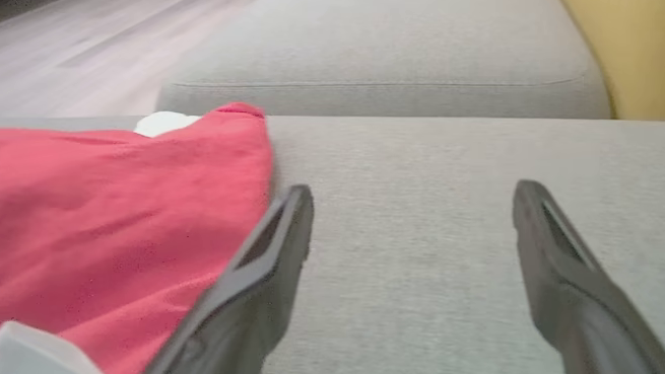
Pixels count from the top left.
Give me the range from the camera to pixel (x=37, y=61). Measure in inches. 75in
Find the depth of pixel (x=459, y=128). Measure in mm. 364mm
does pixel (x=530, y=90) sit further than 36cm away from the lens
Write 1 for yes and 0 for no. 1
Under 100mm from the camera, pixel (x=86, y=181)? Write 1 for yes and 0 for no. 0
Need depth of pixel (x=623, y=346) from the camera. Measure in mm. 65mm
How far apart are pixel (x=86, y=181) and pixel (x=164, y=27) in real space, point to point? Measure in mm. 2089mm
